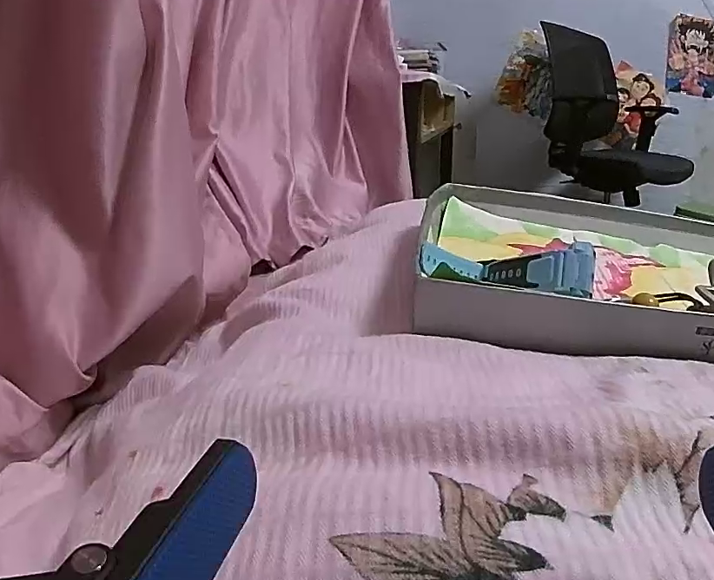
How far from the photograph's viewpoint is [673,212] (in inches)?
79.47

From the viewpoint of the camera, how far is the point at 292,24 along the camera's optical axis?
1005mm

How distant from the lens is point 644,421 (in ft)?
0.486

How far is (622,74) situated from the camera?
75.38 inches

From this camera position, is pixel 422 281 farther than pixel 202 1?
No

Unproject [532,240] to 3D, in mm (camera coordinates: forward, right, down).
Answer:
(439, 149, -43)

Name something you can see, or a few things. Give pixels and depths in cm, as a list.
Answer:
- shallow grey box lid [660,340]: 24.6 cm
- pink curtain [95,35]: 34.4 cm
- blue watch [547,267]: 27.2 cm

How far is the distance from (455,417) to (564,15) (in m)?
2.254

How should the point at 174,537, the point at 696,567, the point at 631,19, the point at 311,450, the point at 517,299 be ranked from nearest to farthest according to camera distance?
1. the point at 174,537
2. the point at 696,567
3. the point at 311,450
4. the point at 517,299
5. the point at 631,19

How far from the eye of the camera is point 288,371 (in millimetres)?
230

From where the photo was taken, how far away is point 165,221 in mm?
405

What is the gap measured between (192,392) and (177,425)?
0.079 ft

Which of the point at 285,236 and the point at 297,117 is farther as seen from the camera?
the point at 297,117

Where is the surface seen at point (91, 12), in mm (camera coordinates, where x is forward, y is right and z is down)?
(340, -219, -209)

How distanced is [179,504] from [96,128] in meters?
0.361

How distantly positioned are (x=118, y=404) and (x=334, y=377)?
0.225m

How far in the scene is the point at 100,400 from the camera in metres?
0.407

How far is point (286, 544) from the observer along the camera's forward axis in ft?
0.440
